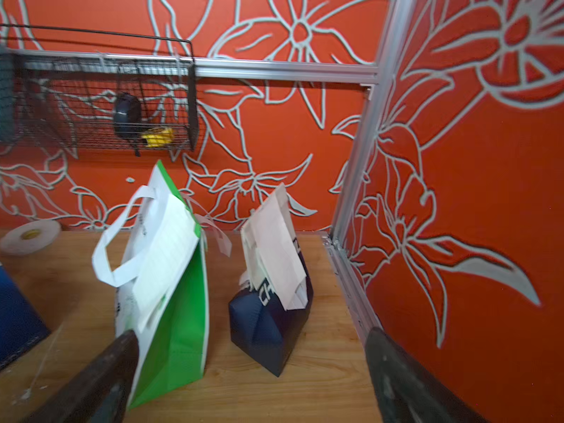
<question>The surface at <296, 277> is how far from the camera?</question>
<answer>36.2 cm from the camera.</answer>
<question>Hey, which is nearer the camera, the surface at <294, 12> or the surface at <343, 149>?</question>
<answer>The surface at <294, 12> is closest.</answer>
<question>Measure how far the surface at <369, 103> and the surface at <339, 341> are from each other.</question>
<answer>Somewhere around 46.1 cm.</answer>
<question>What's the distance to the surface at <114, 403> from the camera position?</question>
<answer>Around 7.6 cm.</answer>
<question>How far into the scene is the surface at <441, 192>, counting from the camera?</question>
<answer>Around 40.2 cm.</answer>
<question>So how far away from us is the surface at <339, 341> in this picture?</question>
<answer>Maybe 45.6 cm.</answer>
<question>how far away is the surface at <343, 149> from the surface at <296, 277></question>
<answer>I'd say 37.2 cm.</answer>
